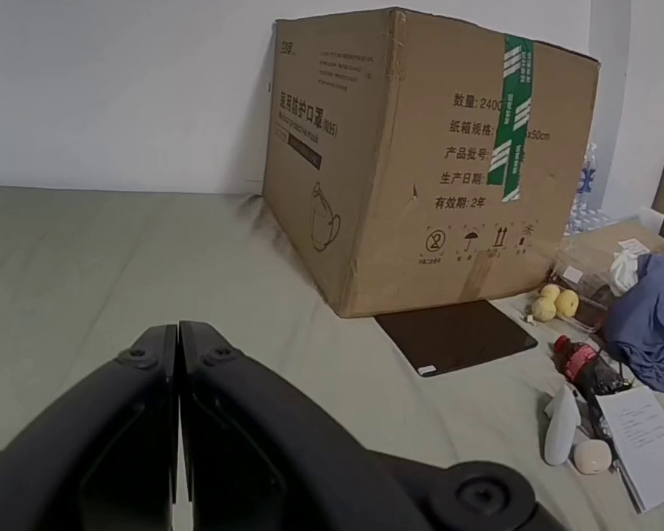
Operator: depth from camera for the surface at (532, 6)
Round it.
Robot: ~132 cm
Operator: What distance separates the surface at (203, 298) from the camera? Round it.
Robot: ~69 cm
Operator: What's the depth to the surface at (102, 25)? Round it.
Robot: ~81 cm
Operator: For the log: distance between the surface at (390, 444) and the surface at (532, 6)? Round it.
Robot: ~156 cm
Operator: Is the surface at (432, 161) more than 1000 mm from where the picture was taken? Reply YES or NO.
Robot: NO
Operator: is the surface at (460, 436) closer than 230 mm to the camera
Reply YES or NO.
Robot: NO
